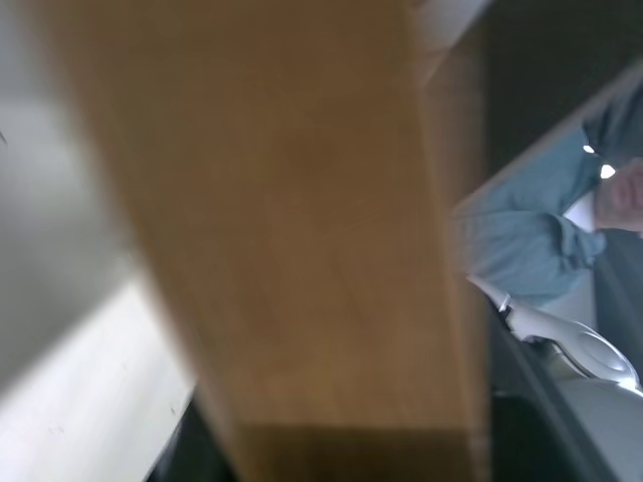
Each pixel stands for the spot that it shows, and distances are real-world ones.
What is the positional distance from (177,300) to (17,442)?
0.10m

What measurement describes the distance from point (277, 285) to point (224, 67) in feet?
0.12

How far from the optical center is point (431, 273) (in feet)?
0.22

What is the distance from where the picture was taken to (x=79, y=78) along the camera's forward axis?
6.1 centimetres

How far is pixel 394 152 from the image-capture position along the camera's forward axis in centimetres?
6.1

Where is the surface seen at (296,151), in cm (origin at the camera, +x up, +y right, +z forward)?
(1.5, -0.4, 6.4)

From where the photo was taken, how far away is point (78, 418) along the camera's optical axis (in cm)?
15.0

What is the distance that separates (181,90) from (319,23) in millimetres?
24

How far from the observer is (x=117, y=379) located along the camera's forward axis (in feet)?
0.56

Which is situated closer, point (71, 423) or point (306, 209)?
point (306, 209)

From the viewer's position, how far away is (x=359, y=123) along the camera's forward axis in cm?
6.0

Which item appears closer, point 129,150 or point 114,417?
point 129,150

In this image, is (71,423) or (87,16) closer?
(87,16)

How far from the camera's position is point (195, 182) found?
2.61 inches

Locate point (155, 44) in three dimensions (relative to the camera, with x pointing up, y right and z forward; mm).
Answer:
(30, -25, 59)

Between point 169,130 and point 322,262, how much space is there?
0.109 ft

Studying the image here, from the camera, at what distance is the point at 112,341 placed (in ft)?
0.56

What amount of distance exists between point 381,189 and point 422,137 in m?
0.01

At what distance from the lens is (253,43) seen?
6.0cm

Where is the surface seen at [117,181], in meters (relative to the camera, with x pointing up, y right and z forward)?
(0.011, -0.035, 0.067)

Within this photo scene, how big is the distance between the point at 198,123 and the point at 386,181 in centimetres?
3.1
